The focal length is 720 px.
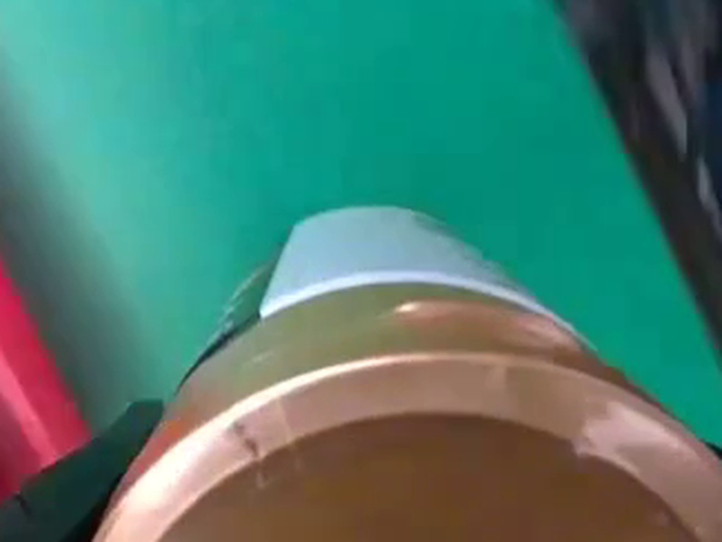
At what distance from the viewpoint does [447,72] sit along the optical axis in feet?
0.81

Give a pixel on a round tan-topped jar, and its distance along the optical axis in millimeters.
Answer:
[427, 516], 58 millimeters

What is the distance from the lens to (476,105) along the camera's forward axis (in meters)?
0.25

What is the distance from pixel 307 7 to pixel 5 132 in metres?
0.10

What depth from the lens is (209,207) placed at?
0.23 m

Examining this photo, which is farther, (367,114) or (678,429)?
(367,114)

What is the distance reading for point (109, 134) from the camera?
8.72 inches

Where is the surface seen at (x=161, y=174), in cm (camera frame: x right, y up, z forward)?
(-6.3, 3.0, 22.5)

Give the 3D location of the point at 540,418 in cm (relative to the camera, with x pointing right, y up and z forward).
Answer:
(1.4, -1.2, 5.9)

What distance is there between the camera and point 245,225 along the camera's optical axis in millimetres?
230

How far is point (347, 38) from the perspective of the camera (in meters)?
0.24

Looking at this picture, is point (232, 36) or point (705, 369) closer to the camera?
point (232, 36)

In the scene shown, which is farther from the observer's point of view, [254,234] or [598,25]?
[598,25]

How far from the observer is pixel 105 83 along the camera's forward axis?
0.22 m

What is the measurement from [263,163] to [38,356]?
91 millimetres

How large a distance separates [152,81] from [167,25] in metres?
0.02

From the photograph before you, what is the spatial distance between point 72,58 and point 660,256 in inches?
8.15

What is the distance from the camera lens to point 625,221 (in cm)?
25.7
